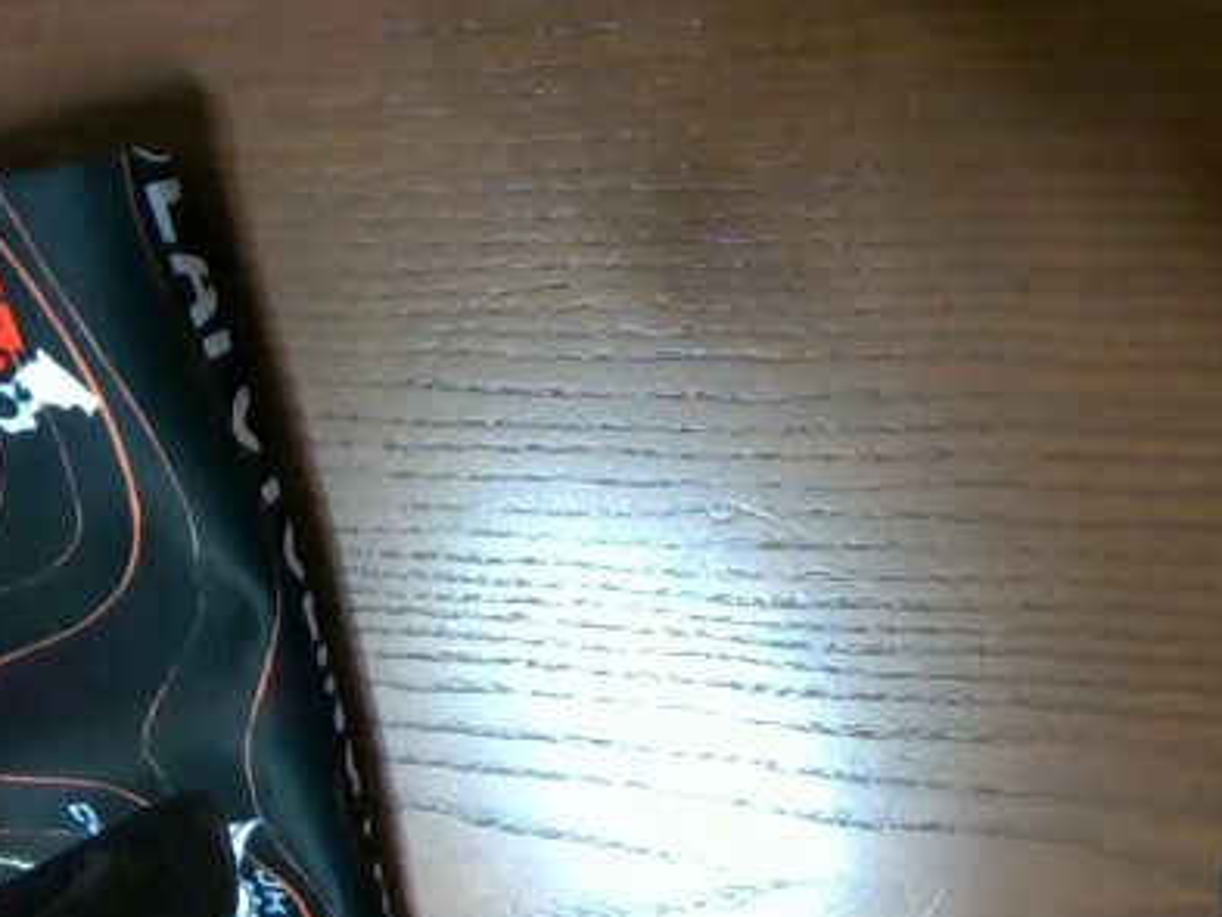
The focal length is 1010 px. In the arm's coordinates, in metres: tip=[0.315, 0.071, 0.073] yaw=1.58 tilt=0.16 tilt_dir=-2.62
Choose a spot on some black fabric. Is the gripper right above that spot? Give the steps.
Black fabric: at (35, 648)
Where the gripper would land: (761, 556)
Error right in the picture ≈ -0.140 m
Error up in the picture ≈ -0.023 m
Picture right, in the arm's axes = (cos(yaw), sin(yaw)) = (cos(1.58), sin(1.58)) = (-0.009, 1.000)
Picture up, in the arm's axes = (-sin(yaw), cos(yaw)) = (-1.000, -0.009)
Move = error right × picture right + error up × picture up = -0.140 × (-0.009, 1.000) + (-0.023) × (-1.000, -0.009) = (0.024, -0.140) m
Goal = tip + move = (0.315, 0.071) + (0.024, -0.140) = (0.339, -0.069) m
Length of the move = √(0.024² + (-0.140)²) = 0.142 m
Lined up (within 0.02 m)? 0.142 ≥ 0.02, so no
